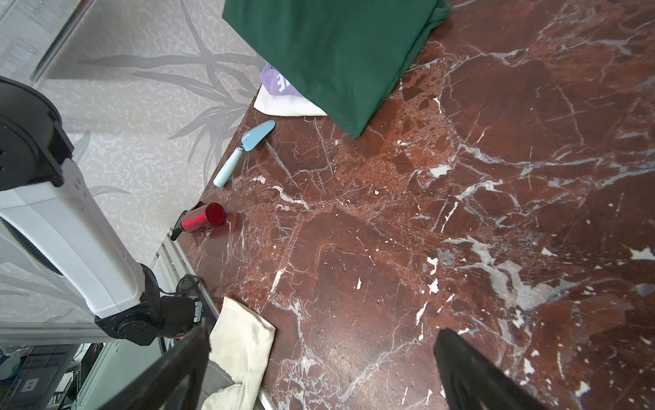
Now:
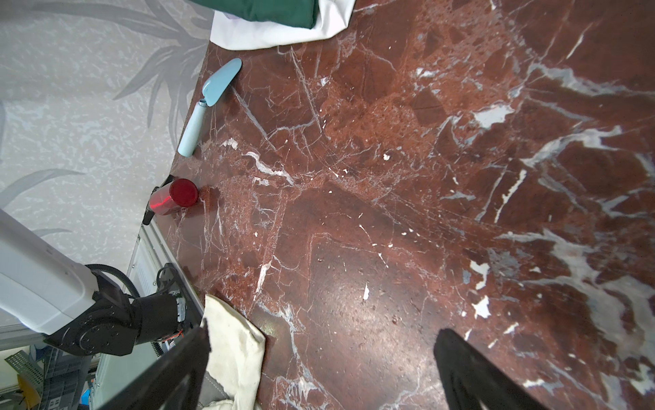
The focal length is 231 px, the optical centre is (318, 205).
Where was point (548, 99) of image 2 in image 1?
[468, 163]
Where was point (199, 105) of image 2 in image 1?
[237, 149]
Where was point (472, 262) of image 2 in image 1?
[428, 258]
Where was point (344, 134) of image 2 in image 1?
[349, 177]
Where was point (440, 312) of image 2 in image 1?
[409, 292]
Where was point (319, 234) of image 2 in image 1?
[326, 244]
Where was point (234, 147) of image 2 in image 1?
[263, 182]
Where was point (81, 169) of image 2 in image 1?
[129, 189]
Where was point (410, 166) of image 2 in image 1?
[391, 198]
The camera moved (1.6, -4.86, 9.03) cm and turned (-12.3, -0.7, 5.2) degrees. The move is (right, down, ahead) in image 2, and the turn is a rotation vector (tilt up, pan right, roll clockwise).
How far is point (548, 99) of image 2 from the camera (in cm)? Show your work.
Match in image 1: (468, 163)
Lens distortion: small
Corrected for the turn = (468, 163) rotated by (12.3, 0.7, -5.2) degrees = (476, 93)
Shift in x = 476 - 548 = -72 px
Pixels from centre = 476 - 318 = 158 px
Depth = (focal length · move right - pixels from centre · move ahead) / shift = (231 · 1.6 - 158 · 9.03) / (-72) = (369.6 - 1426.74) / (-72) = -1057.14 / (-72) = 14.7 cm
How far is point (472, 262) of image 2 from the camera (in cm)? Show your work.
Match in image 1: (428, 258)
Lens distortion: small
Corrected for the turn = (428, 258) rotated by (12.3, 0.7, -5.2) degrees = (431, 198)
Shift in y = 198 - 262 = -64 px
Pixels from centre = 198 - 205 = -7 px
Depth = (focal length · move down - pixels from centre · move ahead) / shift = (231 · (-4.86) - (-7) · 9.03) / (-64) = (-1122.66 - (-63.21)) / (-64) = -1059.45 / (-64) = 16.6 cm
